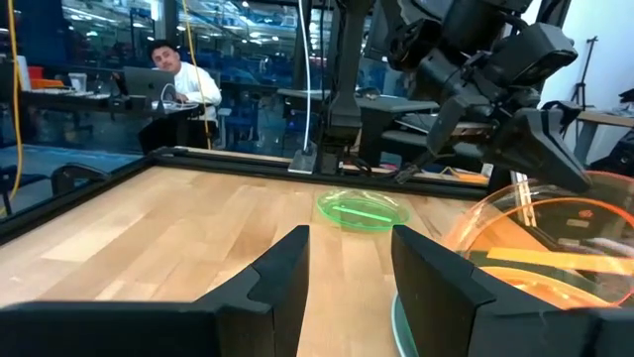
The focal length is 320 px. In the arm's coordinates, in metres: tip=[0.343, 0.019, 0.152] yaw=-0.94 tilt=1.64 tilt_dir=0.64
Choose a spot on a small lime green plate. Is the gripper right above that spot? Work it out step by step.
Small lime green plate: at (364, 210)
Going straight down, the gripper lands: below the picture
Error right in the picture ≈ 0.080 m
Error up in the picture ≈ 0.418 m
Picture right, in the arm's axes = (cos(yaw), sin(yaw)) = (cos(-0.94), sin(-0.94)) = (0.590, -0.808)
Picture up, in the arm's axes = (-sin(yaw), cos(yaw)) = (0.808, 0.590)
Move = error right * picture right + error up * picture up = 0.080 * (0.590, -0.808) + 0.418 * (0.808, 0.590) = (0.385, 0.182) m
Target = tip + move = (0.343, 0.019) + (0.385, 0.182) = (0.728, 0.201) m
Length of the move = sqrt(0.385^2 + 0.182^2) = 0.426 m
Lined up (within 0.02 m)? 0.426 >= 0.02, so no
